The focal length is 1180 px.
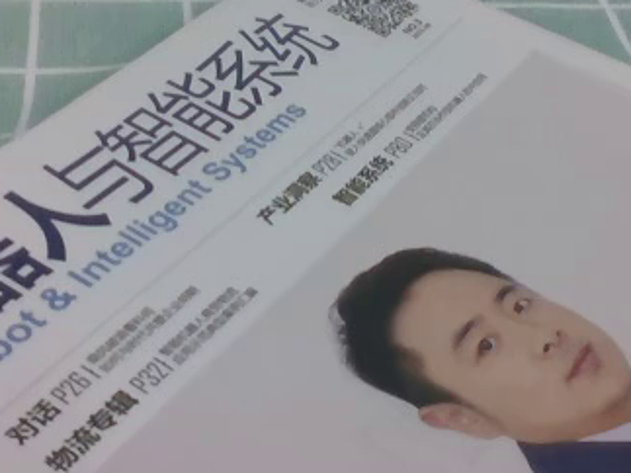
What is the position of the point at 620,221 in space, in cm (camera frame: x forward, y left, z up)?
(32.8, -8.3, 0.4)

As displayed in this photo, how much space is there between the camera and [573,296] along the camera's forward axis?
0.30 meters

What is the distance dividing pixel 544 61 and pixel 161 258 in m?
0.15

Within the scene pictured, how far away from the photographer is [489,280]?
1.008 ft

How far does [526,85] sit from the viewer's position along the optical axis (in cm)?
37.4

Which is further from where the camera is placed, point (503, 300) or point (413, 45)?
point (413, 45)

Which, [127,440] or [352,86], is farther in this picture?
[352,86]

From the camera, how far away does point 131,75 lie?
0.36 metres

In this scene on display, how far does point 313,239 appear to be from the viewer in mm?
315

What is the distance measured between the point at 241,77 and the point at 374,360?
120mm

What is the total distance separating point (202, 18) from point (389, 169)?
91mm

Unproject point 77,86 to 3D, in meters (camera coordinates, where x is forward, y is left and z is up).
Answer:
(0.368, 0.074, 0.046)

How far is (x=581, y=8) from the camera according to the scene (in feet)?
1.39

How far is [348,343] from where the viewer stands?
0.29 m

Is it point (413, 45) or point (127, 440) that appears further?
point (413, 45)

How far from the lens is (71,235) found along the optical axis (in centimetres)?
31.1

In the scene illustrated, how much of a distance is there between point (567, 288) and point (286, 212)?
7.7cm

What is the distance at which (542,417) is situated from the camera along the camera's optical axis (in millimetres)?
274

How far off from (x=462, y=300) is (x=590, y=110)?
0.10 m

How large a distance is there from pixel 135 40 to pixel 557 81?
0.450 ft

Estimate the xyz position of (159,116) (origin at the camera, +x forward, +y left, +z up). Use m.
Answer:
(0.350, 0.046, 0.036)
